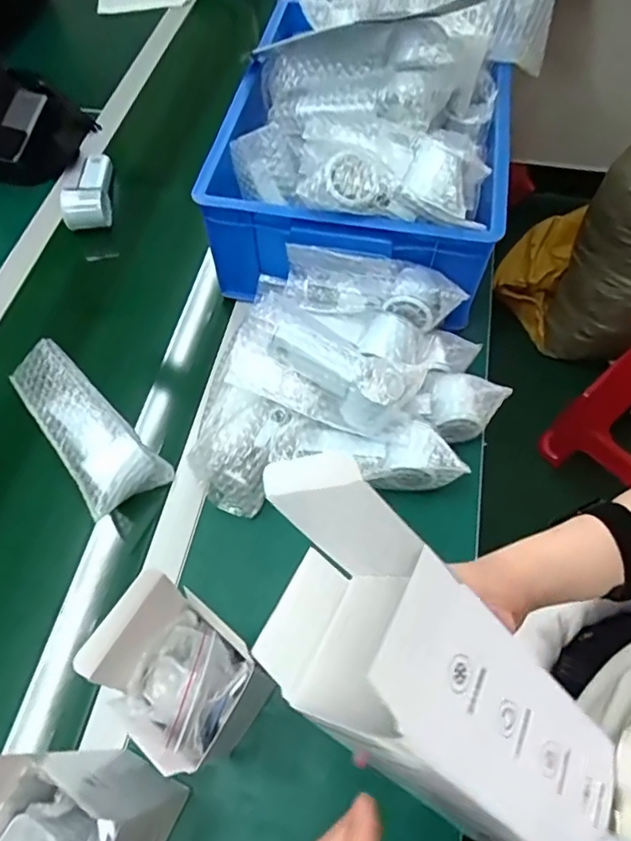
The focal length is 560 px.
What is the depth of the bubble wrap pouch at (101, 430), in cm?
61.0
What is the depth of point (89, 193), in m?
0.803
